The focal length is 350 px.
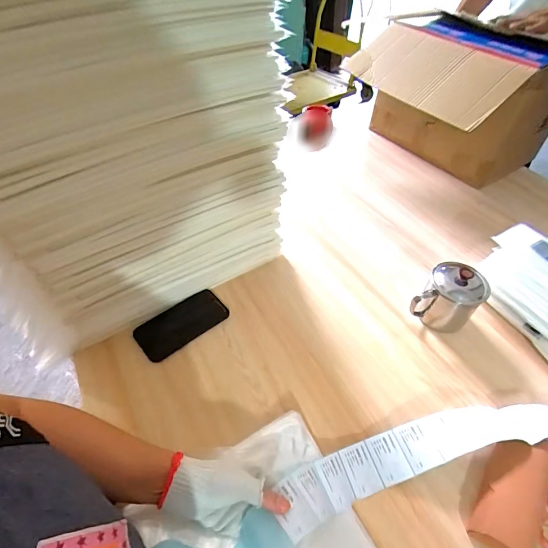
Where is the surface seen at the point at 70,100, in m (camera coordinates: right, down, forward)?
(-0.188, -0.159, 0.326)

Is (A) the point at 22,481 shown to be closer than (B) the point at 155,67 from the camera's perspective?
Yes

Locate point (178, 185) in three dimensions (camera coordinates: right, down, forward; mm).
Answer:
(-130, -120, 482)

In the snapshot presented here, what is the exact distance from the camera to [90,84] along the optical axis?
1.074 feet

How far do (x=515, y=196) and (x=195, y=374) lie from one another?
2.988ft

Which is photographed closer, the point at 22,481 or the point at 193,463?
the point at 22,481

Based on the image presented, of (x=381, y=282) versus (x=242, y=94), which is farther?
(x=381, y=282)

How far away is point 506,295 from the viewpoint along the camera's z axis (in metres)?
0.608

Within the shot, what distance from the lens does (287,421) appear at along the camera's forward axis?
48.4 cm

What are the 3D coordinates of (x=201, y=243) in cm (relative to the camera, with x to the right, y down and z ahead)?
(-11.8, -4.9, 57.2)

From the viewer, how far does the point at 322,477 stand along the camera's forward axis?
442 millimetres

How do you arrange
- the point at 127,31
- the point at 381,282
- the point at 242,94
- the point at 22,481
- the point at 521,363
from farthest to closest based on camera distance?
the point at 381,282
the point at 521,363
the point at 242,94
the point at 127,31
the point at 22,481

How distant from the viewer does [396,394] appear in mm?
540

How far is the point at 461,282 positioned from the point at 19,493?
1.926 ft

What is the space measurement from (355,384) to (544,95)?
2.461ft

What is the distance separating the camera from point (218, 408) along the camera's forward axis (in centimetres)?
52.2

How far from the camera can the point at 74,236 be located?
43.2 cm

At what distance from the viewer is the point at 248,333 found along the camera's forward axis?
60.0 cm

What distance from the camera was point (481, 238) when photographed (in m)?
0.778

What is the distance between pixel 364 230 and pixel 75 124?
59.5cm

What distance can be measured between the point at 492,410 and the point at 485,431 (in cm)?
5.3

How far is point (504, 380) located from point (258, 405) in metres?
0.395

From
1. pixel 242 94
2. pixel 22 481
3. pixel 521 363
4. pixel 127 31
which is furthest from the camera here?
pixel 521 363
